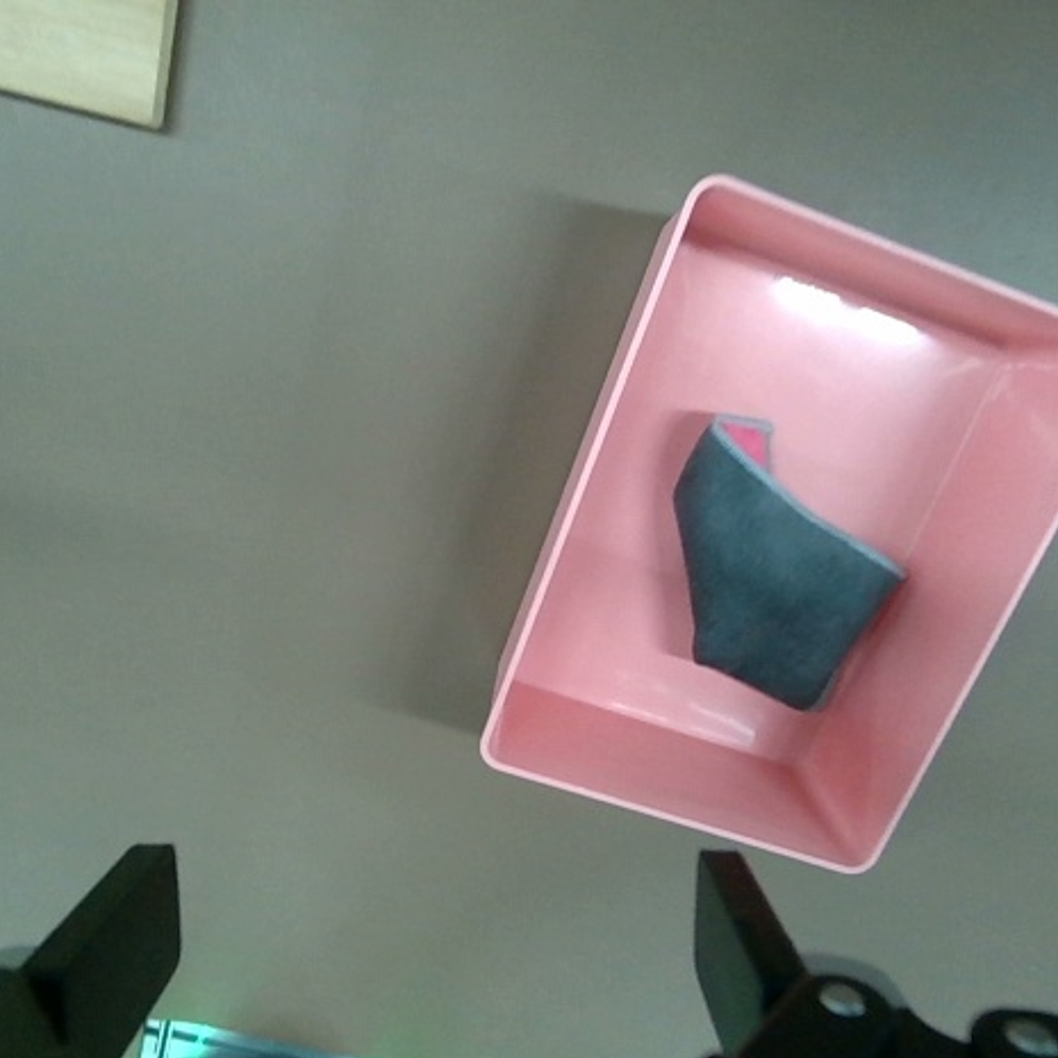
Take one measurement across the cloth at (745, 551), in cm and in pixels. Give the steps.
Real span ≈ 14.5 cm
Edge pixels: (673, 505), (865, 628)
Span in the image = √((865 - 673)² + (628 - 505)²) = 228 px
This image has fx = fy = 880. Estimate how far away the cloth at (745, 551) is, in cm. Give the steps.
Depth = focal length × real span / span in the image = 880 × 14.5 / 228 = 56.0 cm
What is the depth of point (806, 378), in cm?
52.6
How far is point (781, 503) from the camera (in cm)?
52.5
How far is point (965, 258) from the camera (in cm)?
50.6
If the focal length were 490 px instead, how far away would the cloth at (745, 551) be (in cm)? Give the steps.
Depth = focal length × real span / span in the image = 490 × 14.5 / 228 = 31.2 cm
